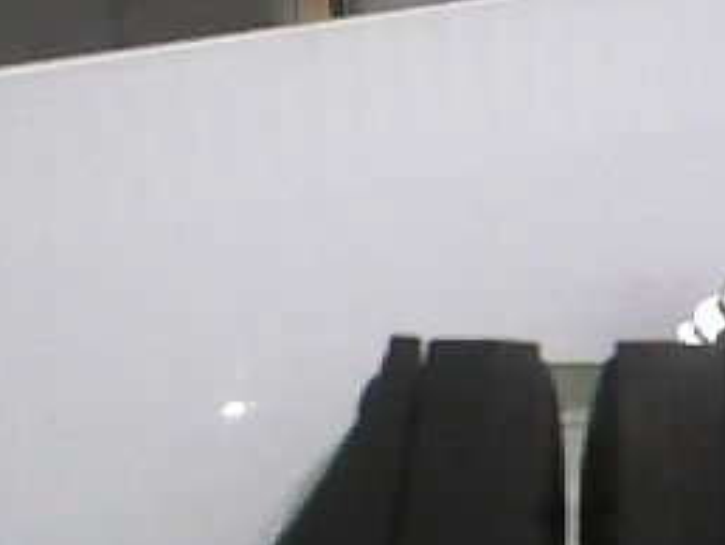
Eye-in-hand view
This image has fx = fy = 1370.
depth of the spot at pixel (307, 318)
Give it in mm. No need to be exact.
620 mm

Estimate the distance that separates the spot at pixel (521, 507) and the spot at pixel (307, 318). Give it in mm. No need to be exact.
528 mm

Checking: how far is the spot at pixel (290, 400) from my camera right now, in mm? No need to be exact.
571 mm

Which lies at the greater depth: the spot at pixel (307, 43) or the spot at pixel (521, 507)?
the spot at pixel (307, 43)

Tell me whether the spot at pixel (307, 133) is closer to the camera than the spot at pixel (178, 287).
no

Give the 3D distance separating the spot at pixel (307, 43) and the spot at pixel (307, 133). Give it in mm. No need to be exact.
134 mm

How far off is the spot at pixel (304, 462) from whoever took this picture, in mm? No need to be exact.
538 mm

